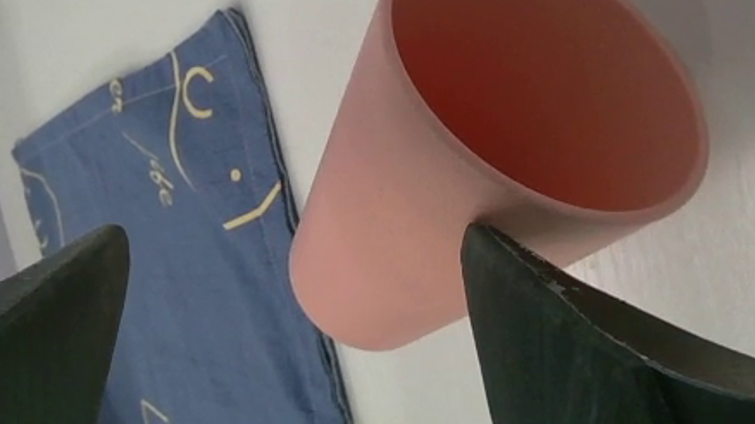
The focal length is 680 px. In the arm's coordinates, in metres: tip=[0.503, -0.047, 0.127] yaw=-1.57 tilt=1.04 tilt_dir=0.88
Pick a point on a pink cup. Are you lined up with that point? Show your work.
Pink cup: pixel (514, 100)
Where the gripper would land, going straight down: (372, 212)
Gap right in the image ≈ -0.002 m
Gap up in the image ≈ 0.020 m
Image right, in the arm's axes = (cos(yaw), sin(yaw)) = (cos(-1.57), sin(-1.57)) = (0.001, -1.000)
Image up, in the arm's axes = (-sin(yaw), cos(yaw)) = (1.000, 0.001)
Move = gap right × image right + gap up × image up = -0.002 × (0.001, -1.000) + 0.020 × (1.000, 0.001) = (0.020, 0.002) m
Goal = tip + move = (0.503, -0.047) + (0.020, 0.002) = (0.523, -0.045) m
Distance to move = √(0.020² + 0.002²) = 0.02010 m
Lined up (within 0.02 m)? 0.02010 ≥ 0.02, so no
